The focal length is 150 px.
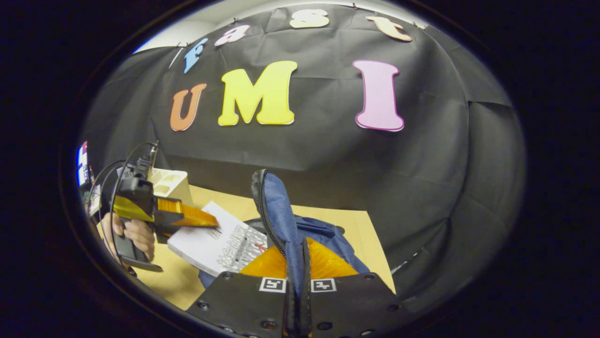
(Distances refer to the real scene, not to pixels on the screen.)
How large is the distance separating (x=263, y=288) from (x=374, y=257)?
16.94 inches

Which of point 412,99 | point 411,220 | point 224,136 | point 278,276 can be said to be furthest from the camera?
point 224,136

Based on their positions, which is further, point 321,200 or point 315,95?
point 321,200

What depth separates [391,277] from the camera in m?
0.276

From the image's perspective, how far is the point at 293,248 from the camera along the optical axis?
115 millimetres

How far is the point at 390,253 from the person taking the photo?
56.7 centimetres

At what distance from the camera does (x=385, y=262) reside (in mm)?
339

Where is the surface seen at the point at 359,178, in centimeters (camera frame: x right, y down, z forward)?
(22.0, -1.9, 51.5)

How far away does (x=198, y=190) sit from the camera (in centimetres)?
69.0

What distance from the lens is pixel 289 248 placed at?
114 mm

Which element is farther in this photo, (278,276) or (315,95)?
(315,95)

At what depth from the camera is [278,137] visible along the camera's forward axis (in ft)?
1.740

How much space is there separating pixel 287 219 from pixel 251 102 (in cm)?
57.8

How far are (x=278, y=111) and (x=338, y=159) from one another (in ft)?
0.938

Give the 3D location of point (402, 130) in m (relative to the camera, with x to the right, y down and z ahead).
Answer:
(0.345, -0.195, 0.393)

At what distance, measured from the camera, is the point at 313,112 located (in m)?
0.466

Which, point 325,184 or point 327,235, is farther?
point 325,184

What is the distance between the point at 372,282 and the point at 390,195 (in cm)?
54.0

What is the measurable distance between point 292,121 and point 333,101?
0.162m

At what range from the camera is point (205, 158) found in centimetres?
64.2

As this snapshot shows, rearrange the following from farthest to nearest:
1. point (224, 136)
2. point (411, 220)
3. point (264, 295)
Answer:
1. point (224, 136)
2. point (411, 220)
3. point (264, 295)

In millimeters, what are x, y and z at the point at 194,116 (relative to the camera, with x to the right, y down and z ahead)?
(-522, -384, 588)

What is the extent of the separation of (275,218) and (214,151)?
25.03 inches
